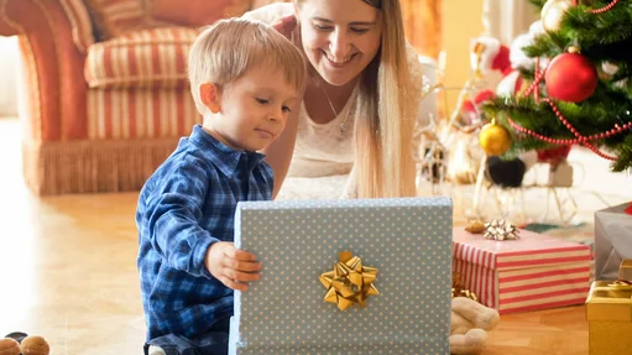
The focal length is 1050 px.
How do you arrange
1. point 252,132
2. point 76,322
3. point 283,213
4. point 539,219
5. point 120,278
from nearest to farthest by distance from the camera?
point 283,213
point 252,132
point 76,322
point 120,278
point 539,219

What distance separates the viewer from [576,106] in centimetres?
227

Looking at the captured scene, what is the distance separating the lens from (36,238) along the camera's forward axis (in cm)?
280

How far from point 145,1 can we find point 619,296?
276 centimetres

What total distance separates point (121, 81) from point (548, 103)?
172 centimetres

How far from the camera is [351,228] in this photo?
138cm

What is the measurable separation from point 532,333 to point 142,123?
6.78 feet

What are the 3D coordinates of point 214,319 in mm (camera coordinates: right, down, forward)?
(-161, 226, 1655)

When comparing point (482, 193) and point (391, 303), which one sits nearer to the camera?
point (391, 303)

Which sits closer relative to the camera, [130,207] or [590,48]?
[590,48]

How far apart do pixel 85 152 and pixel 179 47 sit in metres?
0.48

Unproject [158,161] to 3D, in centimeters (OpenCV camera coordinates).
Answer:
(-55, -6, 366)

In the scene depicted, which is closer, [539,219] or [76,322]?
[76,322]

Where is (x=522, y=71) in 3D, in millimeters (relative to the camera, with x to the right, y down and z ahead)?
(482, -248, 2450)

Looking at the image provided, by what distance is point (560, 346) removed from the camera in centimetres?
181

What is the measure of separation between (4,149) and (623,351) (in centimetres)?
377

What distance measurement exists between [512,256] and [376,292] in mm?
692

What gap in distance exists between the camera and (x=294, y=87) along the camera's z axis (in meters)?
1.67

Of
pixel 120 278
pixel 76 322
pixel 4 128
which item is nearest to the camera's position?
pixel 76 322

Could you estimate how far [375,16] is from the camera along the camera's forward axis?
1.96 meters

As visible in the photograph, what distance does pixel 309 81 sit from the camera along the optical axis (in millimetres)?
2267

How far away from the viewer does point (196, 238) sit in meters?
1.44

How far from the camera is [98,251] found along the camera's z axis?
262 cm
